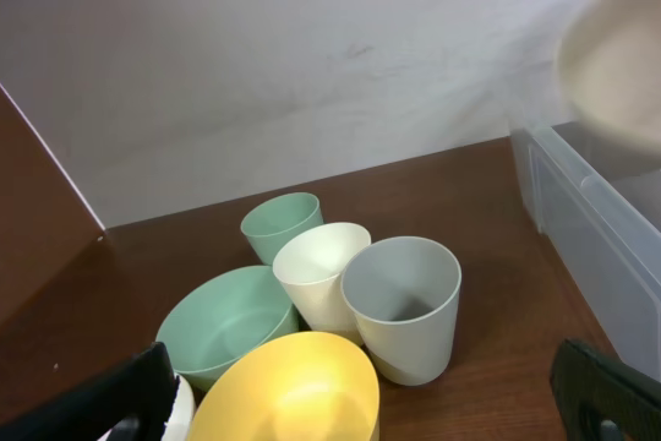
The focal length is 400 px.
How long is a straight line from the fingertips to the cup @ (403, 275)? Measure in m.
0.196 m
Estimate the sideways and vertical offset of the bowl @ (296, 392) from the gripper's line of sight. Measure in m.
0.051 m left, 0.168 m down
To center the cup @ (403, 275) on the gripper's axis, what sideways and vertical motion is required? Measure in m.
0.026 m right, 0.090 m down
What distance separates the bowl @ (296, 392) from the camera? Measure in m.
0.291 m
